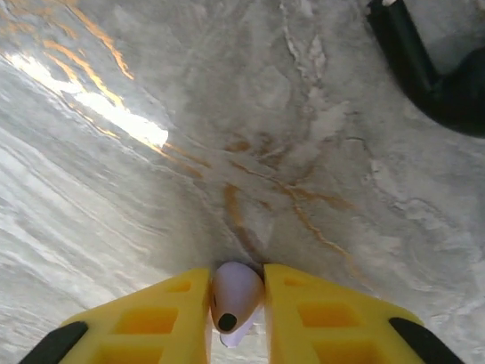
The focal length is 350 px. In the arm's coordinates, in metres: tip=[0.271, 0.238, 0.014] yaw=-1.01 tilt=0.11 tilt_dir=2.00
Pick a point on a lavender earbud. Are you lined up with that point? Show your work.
Lavender earbud: pixel (237, 295)
Going straight down, the gripper lands at: (237, 282)
Error right in the image: about 0.001 m
Error up in the image: about 0.001 m
Image right, in the arm's axes = (cos(yaw), sin(yaw)) = (cos(-1.01), sin(-1.01)) = (0.532, -0.847)
Image up, in the arm's axes = (-sin(yaw), cos(yaw)) = (0.847, 0.532)
Move = error right * image right + error up * image up = 0.001 * (0.532, -0.847) + 0.001 * (0.847, 0.532) = (0.001, 0.000) m
Target = tip + move = (0.271, 0.238) + (0.001, 0.000) = (0.272, 0.238) m
Length of the move = sqrt(0.001^2 + 0.000^2) = 0.001 m
Lined up (within 0.02 m)? 0.001 < 0.02, so yes
